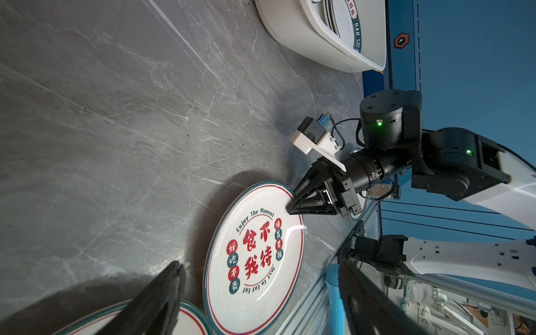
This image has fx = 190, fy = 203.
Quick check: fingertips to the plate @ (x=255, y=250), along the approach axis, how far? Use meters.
around 0.133 meters
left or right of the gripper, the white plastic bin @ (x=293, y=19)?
right
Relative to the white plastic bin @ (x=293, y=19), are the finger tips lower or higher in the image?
lower
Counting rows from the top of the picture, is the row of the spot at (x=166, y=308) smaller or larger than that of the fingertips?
larger
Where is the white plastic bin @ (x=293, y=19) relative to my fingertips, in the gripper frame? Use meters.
right: 0.047 meters / up: 0.138 meters / forward: 0.243 meters
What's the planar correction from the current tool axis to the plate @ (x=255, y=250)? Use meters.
left: 0.005 meters / down: 0.143 meters
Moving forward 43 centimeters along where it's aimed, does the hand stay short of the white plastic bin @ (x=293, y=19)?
no
